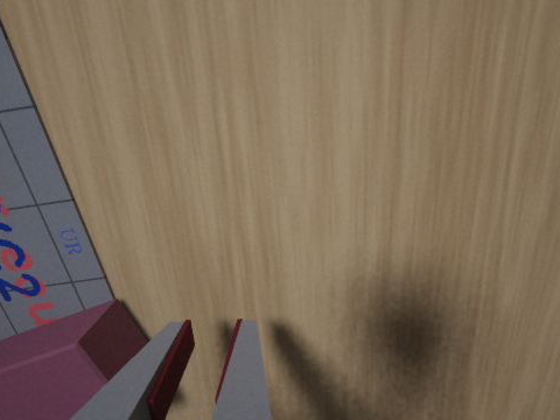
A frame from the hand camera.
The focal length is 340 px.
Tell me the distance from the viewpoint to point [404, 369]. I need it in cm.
14.5 cm
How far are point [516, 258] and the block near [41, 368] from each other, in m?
0.174 m
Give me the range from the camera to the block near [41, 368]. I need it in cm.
12.1 cm
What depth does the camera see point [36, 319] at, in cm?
14.8 cm
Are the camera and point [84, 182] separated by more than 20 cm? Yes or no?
no
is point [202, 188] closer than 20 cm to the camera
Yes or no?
yes
